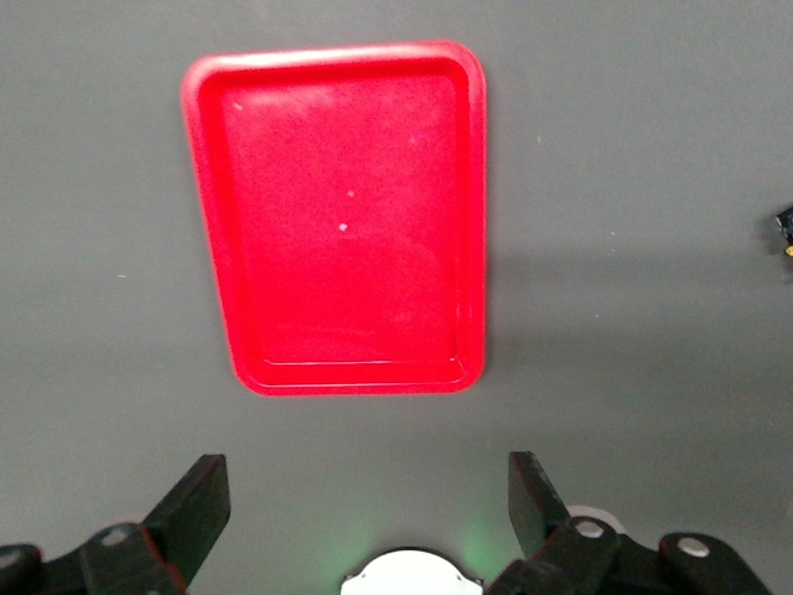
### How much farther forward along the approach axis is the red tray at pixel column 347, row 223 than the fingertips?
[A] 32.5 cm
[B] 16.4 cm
[A]

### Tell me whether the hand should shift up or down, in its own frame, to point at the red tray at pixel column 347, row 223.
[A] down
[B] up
[B]

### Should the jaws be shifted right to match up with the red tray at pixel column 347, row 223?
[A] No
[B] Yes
[A]

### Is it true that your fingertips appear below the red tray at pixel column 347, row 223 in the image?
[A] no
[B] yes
[B]

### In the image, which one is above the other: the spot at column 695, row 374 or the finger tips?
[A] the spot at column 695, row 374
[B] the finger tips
[A]

